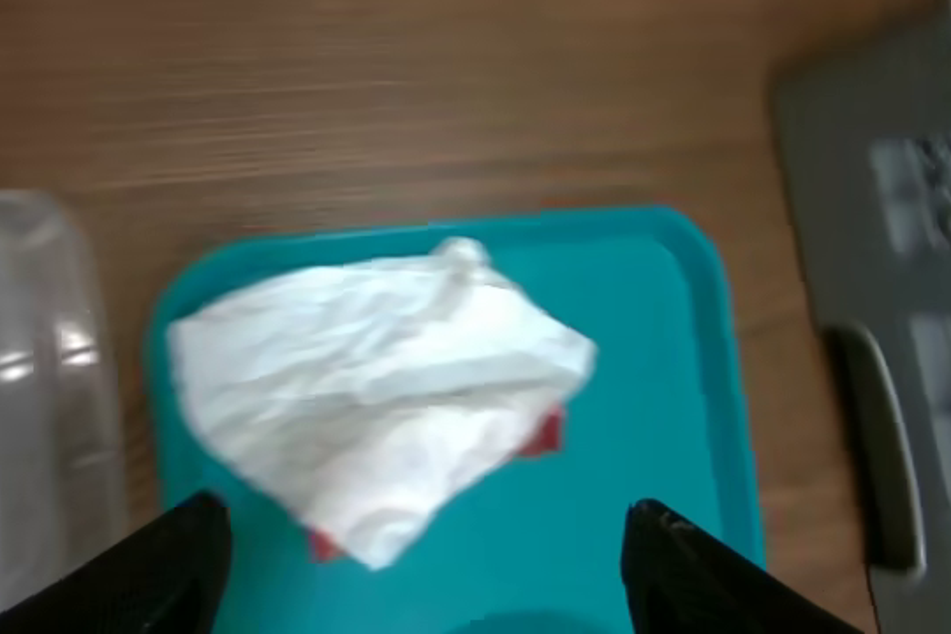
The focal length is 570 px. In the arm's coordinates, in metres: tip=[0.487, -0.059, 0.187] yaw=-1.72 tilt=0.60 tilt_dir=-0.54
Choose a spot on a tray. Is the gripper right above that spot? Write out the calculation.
Tray: pixel (511, 562)
Spot straight below the gripper: (335, 430)
Offset right in the picture ~ 0.097 m
Offset up in the picture ~ -0.073 m
Picture right, in the arm's axes = (cos(yaw), sin(yaw)) = (cos(-1.72), sin(-1.72)) = (-0.149, -0.989)
Picture up, in the arm's axes = (-sin(yaw), cos(yaw)) = (0.989, -0.149)
Move = offset right * picture right + offset up * picture up = 0.097 * (-0.149, -0.989) + (-0.073) * (0.989, -0.149) = (-0.087, -0.085) m
Goal = tip + move = (0.487, -0.059) + (-0.087, -0.085) = (0.400, -0.144) m
Distance to move = sqrt((-0.087)**2 + (-0.085)**2) = 0.122 m
Lined up (within 0.02 m)? 0.122 >= 0.02, so no
